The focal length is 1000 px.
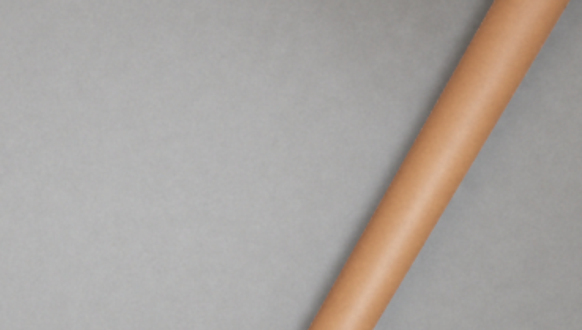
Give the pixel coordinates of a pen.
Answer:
[472, 101]

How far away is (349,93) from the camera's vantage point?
0.465 ft

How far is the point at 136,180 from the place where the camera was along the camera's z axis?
146mm

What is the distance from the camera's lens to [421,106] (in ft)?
0.469

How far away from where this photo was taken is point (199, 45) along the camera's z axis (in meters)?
0.138

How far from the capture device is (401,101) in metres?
0.142
